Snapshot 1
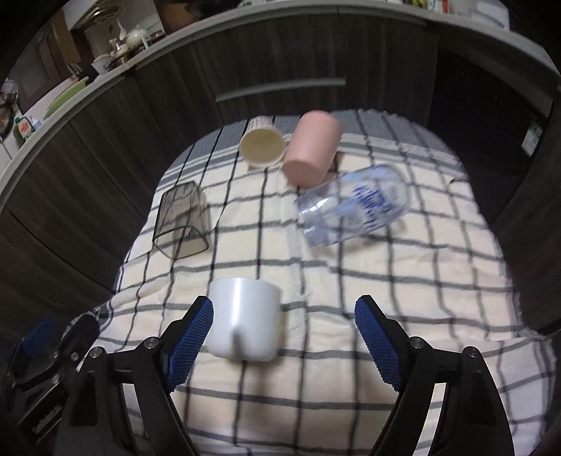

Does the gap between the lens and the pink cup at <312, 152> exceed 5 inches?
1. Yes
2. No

1. Yes

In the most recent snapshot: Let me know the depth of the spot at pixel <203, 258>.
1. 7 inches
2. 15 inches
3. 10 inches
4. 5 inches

3. 10 inches

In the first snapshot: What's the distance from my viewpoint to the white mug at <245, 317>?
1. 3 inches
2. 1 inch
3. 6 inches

3. 6 inches

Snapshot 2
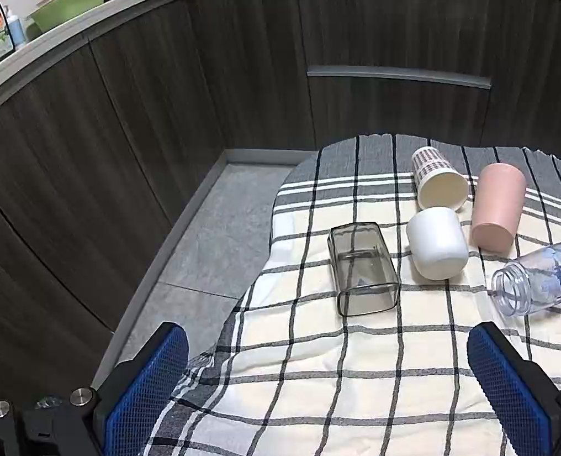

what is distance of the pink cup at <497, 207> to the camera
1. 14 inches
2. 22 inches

1. 14 inches

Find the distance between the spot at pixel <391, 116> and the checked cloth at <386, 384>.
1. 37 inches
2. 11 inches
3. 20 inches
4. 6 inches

1. 37 inches

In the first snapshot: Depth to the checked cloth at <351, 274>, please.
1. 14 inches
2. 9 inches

2. 9 inches

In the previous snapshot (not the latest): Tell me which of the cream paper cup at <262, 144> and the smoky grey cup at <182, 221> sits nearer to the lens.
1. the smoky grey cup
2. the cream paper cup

1. the smoky grey cup

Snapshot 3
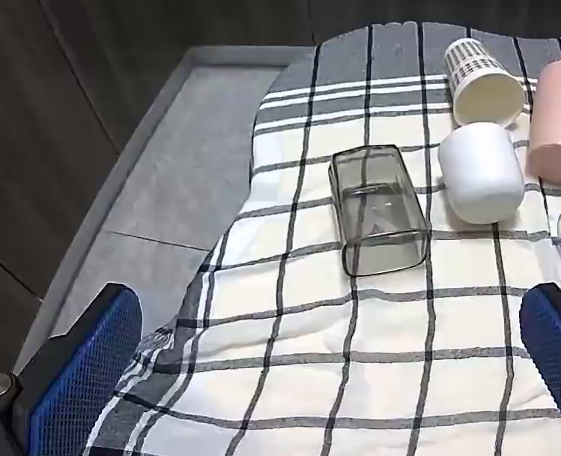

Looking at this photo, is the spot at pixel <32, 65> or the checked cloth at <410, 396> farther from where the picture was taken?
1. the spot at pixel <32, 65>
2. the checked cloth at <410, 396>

1. the spot at pixel <32, 65>

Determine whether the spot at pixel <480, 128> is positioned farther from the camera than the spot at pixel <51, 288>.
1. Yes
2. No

2. No

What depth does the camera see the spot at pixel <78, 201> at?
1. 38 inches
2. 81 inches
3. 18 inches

1. 38 inches

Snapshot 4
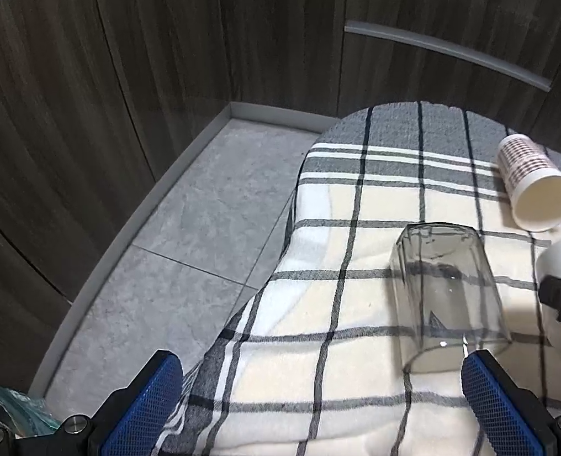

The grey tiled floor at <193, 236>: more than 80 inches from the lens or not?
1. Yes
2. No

2. No

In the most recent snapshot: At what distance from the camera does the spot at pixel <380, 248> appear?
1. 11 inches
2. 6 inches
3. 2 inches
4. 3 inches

1. 11 inches

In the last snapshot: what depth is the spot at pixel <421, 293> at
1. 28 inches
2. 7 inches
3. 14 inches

2. 7 inches

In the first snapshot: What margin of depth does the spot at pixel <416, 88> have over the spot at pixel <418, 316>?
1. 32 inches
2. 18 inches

2. 18 inches

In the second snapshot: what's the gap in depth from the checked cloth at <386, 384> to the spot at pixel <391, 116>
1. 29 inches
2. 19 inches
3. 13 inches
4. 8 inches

1. 29 inches

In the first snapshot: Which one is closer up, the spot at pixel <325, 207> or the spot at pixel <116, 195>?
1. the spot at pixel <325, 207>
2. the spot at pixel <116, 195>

1. the spot at pixel <325, 207>

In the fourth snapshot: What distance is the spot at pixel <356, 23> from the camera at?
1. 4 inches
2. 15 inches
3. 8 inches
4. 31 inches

4. 31 inches

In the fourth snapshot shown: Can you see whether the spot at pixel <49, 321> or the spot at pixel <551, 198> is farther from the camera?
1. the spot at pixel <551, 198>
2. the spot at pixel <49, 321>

2. the spot at pixel <49, 321>

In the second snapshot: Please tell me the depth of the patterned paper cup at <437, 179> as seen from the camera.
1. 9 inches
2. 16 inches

2. 16 inches

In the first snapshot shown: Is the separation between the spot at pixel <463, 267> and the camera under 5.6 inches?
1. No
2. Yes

1. No

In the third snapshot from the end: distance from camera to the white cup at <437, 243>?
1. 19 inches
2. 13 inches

2. 13 inches

